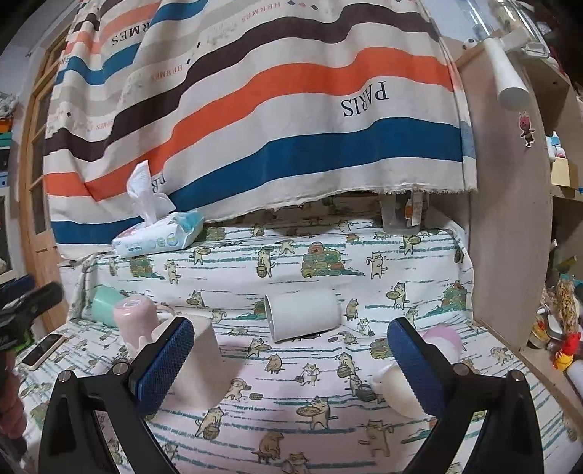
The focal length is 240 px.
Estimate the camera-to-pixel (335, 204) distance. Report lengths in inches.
21.7 inches
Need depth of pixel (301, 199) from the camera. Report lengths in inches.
14.8 inches
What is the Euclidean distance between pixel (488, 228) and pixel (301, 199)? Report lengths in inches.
13.6 inches
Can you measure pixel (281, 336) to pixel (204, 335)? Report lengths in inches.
5.8 inches
